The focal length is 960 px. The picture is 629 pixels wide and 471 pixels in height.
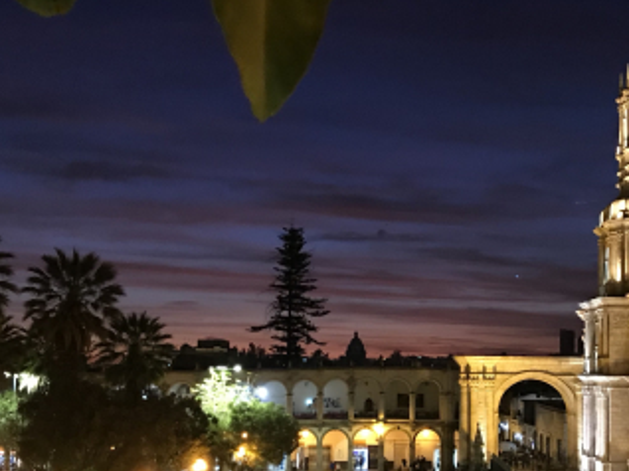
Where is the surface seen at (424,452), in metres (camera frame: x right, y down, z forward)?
(7.43, 14.68, 63.98)

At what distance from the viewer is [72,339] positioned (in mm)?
32146

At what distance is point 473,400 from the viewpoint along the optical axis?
189ft

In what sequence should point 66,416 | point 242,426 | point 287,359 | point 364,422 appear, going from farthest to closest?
point 287,359 > point 364,422 > point 242,426 > point 66,416

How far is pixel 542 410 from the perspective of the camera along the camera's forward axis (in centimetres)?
5969

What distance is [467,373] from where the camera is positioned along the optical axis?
190 ft

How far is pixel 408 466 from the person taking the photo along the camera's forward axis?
6040cm

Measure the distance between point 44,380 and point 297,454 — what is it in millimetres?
30814

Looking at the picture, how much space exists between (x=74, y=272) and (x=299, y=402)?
3939cm

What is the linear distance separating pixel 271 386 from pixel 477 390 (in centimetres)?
1603

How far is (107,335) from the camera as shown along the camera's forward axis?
32973 millimetres

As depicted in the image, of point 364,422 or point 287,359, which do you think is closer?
point 364,422

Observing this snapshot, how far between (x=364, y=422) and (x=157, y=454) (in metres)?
32.6

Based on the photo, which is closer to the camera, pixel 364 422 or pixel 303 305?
pixel 364 422

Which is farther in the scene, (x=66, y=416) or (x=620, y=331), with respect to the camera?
(x=620, y=331)

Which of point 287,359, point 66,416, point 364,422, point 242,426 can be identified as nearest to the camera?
point 66,416

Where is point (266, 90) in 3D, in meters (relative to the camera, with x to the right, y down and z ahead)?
(-0.04, -0.11, 0.75)

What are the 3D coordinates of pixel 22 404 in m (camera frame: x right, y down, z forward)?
(-9.55, 5.59, 32.04)

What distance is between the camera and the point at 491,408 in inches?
2270

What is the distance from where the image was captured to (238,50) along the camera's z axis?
0.76 m

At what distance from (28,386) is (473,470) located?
80.6ft

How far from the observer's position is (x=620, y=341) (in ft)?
148

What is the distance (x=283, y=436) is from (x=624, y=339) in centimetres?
1693
